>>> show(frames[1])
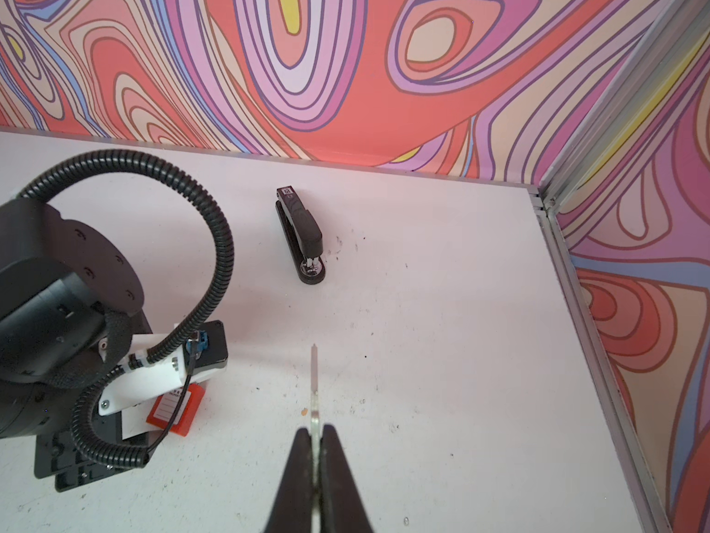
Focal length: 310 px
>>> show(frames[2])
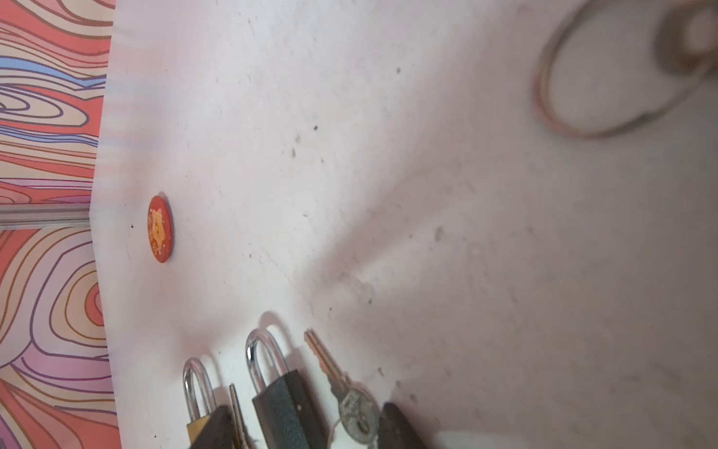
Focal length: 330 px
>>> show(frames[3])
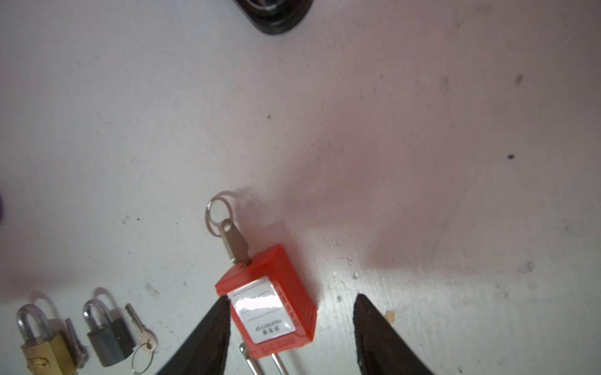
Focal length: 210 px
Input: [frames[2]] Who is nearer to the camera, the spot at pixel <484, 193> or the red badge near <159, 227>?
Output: the spot at pixel <484, 193>
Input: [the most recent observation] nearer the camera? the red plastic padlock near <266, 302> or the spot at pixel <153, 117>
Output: the red plastic padlock near <266, 302>
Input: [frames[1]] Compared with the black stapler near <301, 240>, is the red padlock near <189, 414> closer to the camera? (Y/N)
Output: Y
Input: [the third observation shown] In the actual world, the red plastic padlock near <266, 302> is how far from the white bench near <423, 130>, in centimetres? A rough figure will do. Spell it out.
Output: eleven centimetres
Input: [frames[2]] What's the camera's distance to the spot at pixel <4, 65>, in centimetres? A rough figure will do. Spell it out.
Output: thirty-four centimetres
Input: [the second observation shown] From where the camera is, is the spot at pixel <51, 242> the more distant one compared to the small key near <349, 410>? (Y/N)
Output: Y
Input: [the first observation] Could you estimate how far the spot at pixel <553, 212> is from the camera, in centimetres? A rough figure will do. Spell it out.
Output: sixty centimetres
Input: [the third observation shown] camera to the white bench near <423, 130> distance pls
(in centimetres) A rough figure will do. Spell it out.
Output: ten centimetres
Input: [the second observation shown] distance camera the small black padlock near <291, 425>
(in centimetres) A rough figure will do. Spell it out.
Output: eleven centimetres
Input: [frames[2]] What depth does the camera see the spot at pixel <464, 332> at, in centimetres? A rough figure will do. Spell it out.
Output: eight centimetres
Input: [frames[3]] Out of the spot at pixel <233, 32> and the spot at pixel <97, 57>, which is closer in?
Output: the spot at pixel <233, 32>
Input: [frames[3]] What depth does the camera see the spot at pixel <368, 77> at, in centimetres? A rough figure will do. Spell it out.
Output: ten centimetres
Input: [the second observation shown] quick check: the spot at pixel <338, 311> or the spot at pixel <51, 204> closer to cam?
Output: the spot at pixel <338, 311>
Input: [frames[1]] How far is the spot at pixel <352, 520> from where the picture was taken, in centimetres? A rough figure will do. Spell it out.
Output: six centimetres
